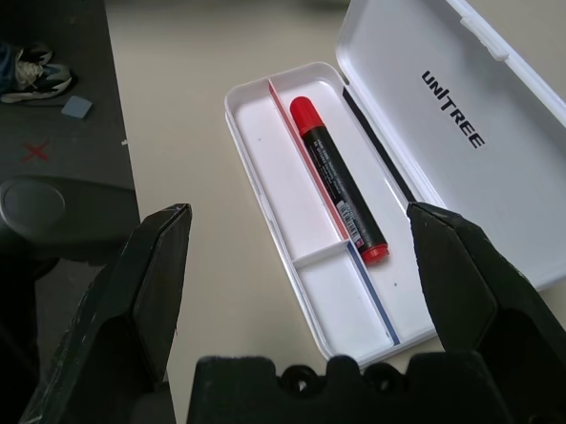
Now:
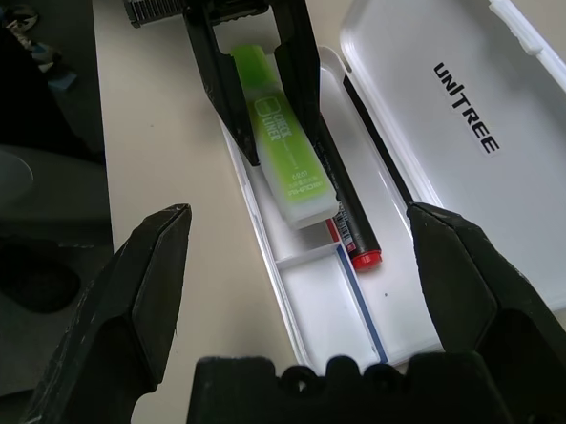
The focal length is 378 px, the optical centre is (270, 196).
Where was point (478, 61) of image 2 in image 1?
[459, 68]
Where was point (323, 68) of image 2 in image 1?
[322, 82]
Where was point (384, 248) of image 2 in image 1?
[390, 242]
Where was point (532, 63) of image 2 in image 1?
[502, 67]
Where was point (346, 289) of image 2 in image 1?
[359, 282]
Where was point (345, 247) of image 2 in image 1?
[355, 244]
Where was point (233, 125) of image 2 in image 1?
moved
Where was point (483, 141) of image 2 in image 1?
[470, 138]
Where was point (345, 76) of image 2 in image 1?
[344, 89]
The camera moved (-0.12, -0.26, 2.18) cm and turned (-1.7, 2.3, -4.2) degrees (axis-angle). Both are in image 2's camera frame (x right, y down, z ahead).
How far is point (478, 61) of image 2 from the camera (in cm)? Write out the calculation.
Match in image 1: (459, 68)
Lens distortion: small
With the camera's turn undone = (459, 68) rotated by (1.7, -2.3, 4.2) degrees = (451, 72)
Parallax in x = 451 - 478 = -27 px
Pixels from centre = 451 - 270 = 181 px
Depth = (focal length × move right - pixels from centre × move ahead) / parallax = (378 × (-0.12) - 181 × 2.18) / (-27) = (-45.36 - 394.58) / (-27) = -439.94 / (-27) = 16.3 cm
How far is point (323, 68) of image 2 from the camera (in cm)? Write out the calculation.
Match in image 1: (322, 82)
Lens distortion: small
With the camera's turn undone = (322, 82) rotated by (1.7, -2.3, 4.2) degrees = (316, 74)
Parallax in x = 316 - 323 = -7 px, too small to triangulate
Depth by eye ≈ 25.5 cm
